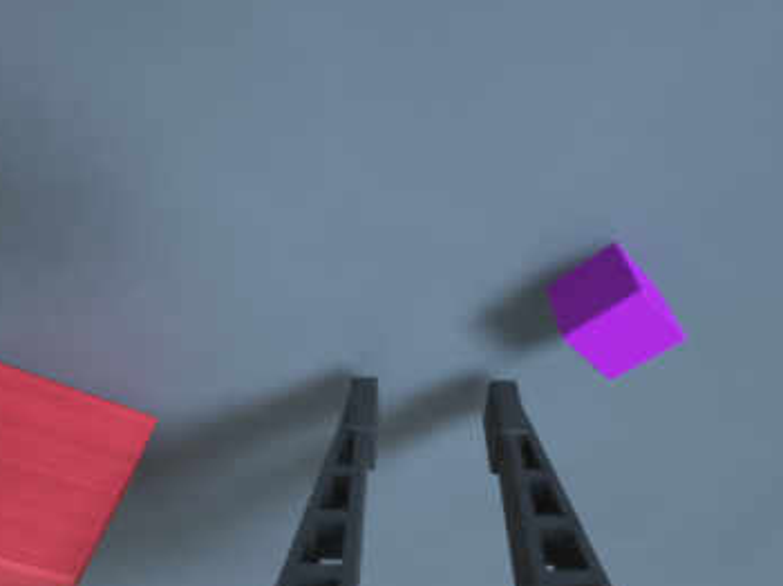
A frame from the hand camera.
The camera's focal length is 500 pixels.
- Pixel 193,517 right of the gripper? Answer yes or no.
- no
- Where does the block near 614,314 sit laterally compared with the fingertips?
- right: 36 millimeters
- How much reach is still needed along the approach axis to get level with pixel 166,580?
- about 11 millimeters
